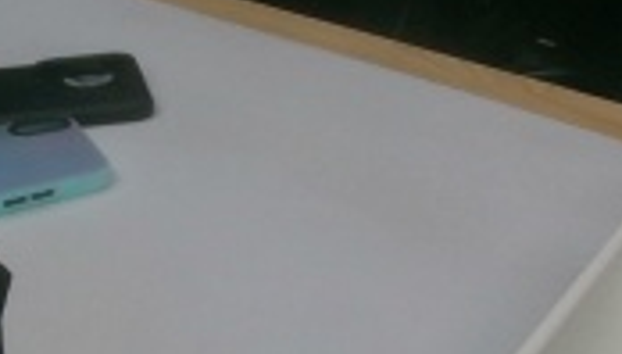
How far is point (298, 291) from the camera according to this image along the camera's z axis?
308 mm

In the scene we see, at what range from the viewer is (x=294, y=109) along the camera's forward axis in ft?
1.50

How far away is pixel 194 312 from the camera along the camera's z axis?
294 millimetres

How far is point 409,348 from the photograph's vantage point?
0.926 ft

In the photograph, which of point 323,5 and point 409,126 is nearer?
point 409,126

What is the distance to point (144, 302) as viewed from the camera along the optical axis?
11.68 inches

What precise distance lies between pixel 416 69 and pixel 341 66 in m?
0.07

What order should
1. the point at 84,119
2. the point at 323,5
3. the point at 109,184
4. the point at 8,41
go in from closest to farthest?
1. the point at 109,184
2. the point at 84,119
3. the point at 8,41
4. the point at 323,5

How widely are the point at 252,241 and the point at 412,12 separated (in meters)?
1.41

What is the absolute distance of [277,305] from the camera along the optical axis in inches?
11.81

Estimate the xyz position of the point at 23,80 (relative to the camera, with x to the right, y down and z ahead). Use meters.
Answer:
(-0.171, -0.057, 0.453)

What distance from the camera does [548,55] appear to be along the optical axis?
2167 millimetres

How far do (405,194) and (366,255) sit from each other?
57 mm

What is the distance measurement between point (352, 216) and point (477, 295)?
0.07 meters

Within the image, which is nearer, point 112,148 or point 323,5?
point 112,148

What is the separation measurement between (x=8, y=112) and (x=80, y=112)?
3.8cm

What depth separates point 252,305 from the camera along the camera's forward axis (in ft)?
0.98

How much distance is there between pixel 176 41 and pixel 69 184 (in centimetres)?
21.0

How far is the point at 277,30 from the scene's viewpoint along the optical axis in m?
0.62

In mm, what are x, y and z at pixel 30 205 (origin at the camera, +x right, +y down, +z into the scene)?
(-130, 13, 351)

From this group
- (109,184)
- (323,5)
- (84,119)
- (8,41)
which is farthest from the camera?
(323,5)

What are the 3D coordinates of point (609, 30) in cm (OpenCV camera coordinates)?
(66.0, -32.2, 182.6)
